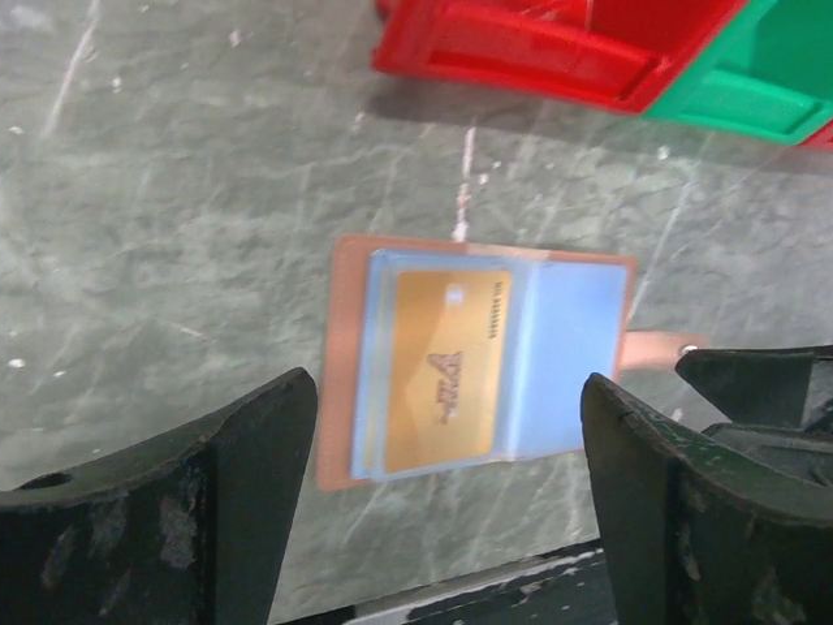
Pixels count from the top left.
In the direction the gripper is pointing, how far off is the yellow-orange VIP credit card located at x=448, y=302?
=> 7.3 cm
